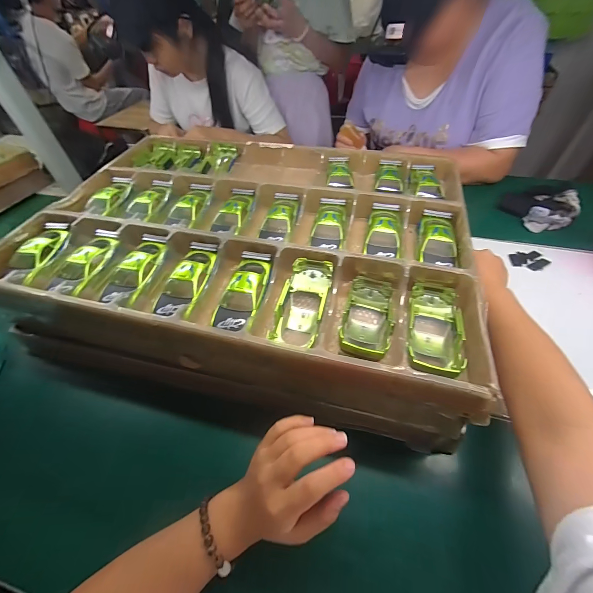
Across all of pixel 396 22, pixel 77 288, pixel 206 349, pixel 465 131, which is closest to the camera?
pixel 206 349

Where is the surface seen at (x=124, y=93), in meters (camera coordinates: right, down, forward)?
(-1.263, -1.492, 2.112)

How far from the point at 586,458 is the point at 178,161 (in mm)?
756

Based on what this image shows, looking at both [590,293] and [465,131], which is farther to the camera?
[590,293]

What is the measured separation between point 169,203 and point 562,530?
61.1cm

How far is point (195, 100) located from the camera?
0.914 metres

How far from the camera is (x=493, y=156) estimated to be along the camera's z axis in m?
0.660

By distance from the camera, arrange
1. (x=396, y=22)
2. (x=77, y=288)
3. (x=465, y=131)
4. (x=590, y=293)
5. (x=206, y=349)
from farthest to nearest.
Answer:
(x=590, y=293)
(x=465, y=131)
(x=396, y=22)
(x=77, y=288)
(x=206, y=349)

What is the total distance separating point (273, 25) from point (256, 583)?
115.1 centimetres

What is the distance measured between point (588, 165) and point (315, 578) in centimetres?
188.5

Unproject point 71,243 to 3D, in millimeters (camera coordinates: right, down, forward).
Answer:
(-341, -80, 436)

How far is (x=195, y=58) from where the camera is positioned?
0.811m

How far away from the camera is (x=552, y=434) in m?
0.266

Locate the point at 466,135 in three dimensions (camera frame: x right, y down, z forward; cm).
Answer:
(41.8, -39.6, 70.7)

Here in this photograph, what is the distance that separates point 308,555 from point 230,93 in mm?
1096

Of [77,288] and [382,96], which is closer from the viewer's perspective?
[77,288]

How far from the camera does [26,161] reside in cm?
75.3

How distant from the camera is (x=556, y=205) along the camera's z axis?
2.029 ft

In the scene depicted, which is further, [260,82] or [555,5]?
[555,5]

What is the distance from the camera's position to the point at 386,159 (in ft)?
1.802

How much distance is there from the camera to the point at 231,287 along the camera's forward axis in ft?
1.170

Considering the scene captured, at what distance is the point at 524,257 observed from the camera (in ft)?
1.824

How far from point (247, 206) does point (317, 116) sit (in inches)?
26.51
